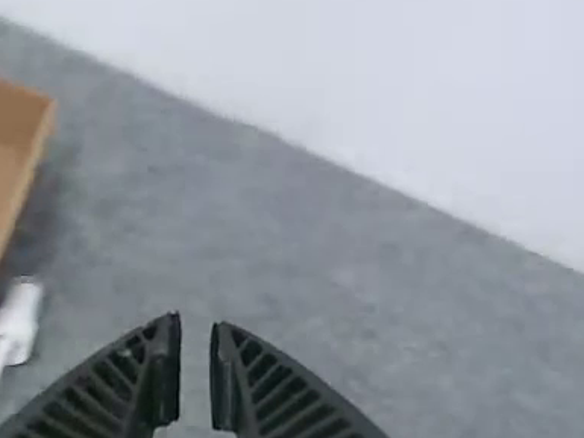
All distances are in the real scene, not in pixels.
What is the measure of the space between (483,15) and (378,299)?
0.716 ft

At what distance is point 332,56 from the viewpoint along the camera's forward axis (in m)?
0.523

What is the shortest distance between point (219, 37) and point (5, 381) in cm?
29.7

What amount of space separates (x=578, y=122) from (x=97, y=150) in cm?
37.4

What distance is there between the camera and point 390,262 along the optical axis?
0.535 m

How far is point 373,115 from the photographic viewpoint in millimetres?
557

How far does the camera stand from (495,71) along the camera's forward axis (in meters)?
0.529

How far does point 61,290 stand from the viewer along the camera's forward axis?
37.4 centimetres

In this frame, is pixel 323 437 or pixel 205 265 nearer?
pixel 323 437

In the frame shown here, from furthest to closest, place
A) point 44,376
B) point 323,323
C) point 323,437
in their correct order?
point 323,323
point 44,376
point 323,437

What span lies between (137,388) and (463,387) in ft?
1.345

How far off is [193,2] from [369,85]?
15.0 centimetres

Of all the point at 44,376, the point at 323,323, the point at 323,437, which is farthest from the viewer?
the point at 323,323

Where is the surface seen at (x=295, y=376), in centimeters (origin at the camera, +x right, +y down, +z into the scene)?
(0.0, 2.5, 11.0)

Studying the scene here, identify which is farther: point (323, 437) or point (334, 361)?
point (334, 361)

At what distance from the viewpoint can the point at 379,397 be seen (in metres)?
0.439

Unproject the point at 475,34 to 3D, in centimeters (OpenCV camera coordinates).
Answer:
(13.5, -13.6, 50.9)

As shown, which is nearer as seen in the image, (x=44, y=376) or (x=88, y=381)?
(x=88, y=381)

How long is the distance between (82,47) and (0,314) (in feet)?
0.852

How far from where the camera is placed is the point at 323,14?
0.501 m

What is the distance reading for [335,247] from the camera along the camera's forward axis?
0.515 m

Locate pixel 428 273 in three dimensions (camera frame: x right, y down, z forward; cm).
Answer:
(10.7, 4.3, 55.0)

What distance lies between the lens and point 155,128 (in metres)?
0.509
